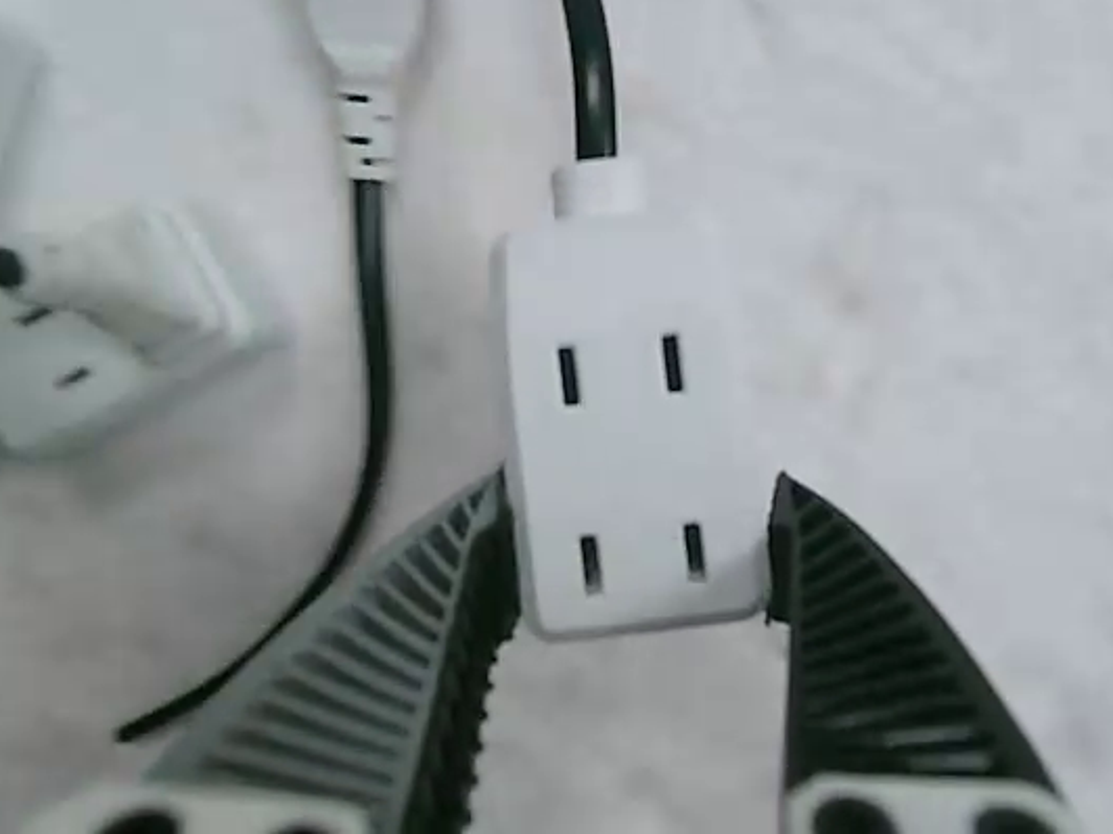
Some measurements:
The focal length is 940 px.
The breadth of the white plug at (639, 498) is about 25 millimeters.
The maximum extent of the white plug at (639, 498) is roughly 55 millimeters.
